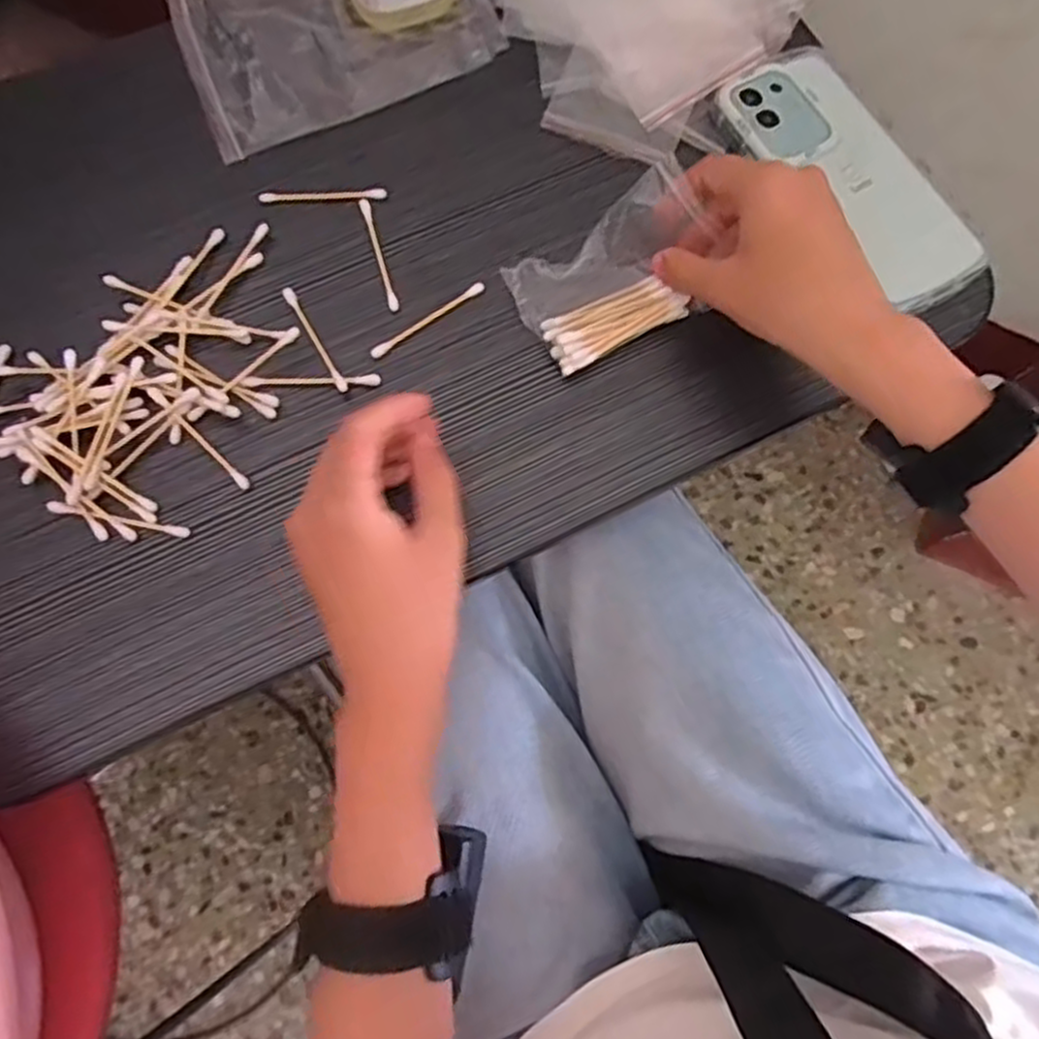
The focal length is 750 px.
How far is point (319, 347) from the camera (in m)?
0.383
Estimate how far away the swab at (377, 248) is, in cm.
40.5
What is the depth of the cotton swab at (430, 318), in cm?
39.3
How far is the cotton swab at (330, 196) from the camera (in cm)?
41.5
